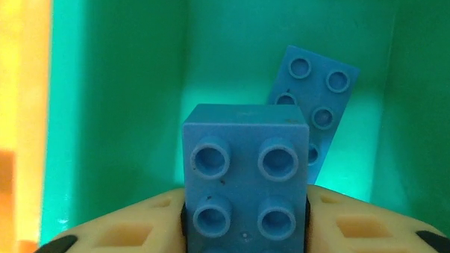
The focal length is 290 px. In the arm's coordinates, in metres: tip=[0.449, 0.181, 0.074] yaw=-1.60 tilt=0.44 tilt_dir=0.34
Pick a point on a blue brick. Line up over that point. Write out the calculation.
Blue brick: at (246, 187)
Where the gripper would land: (244, 200)
Gap right in the image ≈ 0.004 m
Gap up in the image ≈ 0.011 m
Image right, in the arm's axes = (cos(yaw), sin(yaw)) = (cos(-1.60), sin(-1.60)) = (-0.029, -1.000)
Image up, in the arm's axes = (-sin(yaw), cos(yaw)) = (1.000, -0.029)
Move = gap right × image right + gap up × image up = 0.004 × (-0.029, -1.000) + 0.011 × (1.000, -0.029) = (0.011, -0.004) m
Target = tip + move = (0.449, 0.181) + (0.011, -0.004) = (0.460, 0.177) m
Distance to move = √(0.011² + (-0.004)²) = 0.012 m
Already lined up (within 0.02 m)? 0.012 < 0.02, so yes
